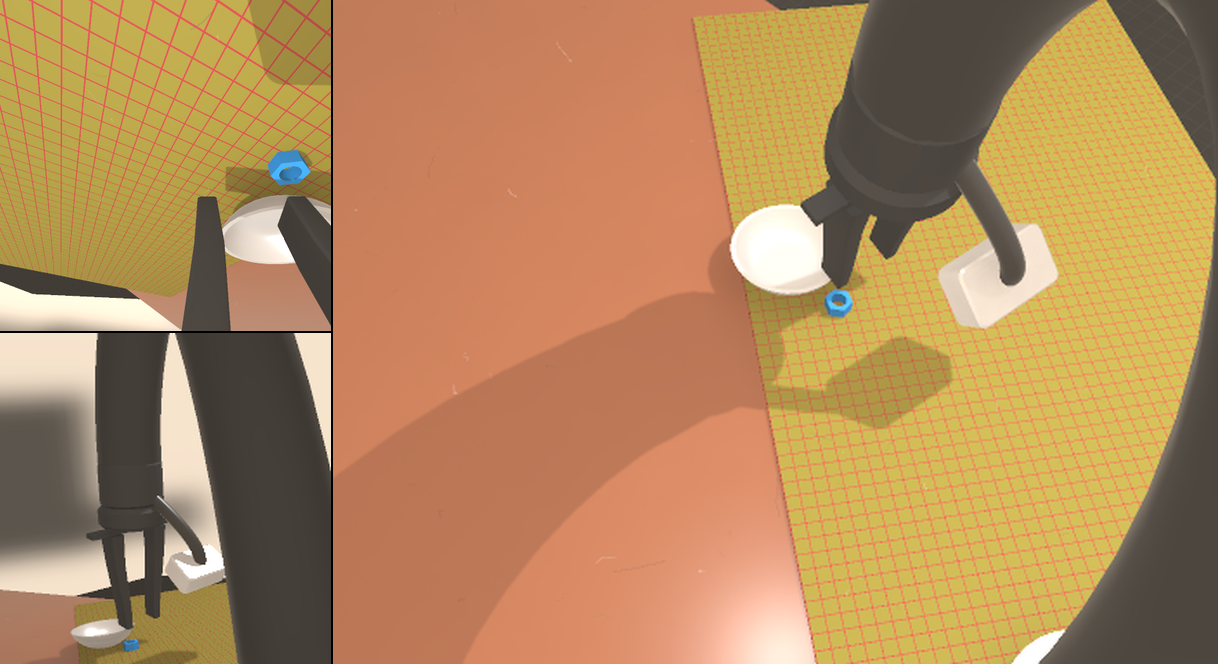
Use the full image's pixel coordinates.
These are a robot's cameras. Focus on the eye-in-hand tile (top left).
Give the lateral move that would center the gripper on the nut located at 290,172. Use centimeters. 2.6 cm right, approximately.
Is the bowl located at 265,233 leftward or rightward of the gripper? Right!
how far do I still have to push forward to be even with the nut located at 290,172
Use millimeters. 20 mm more.
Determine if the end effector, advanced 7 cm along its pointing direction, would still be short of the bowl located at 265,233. No.
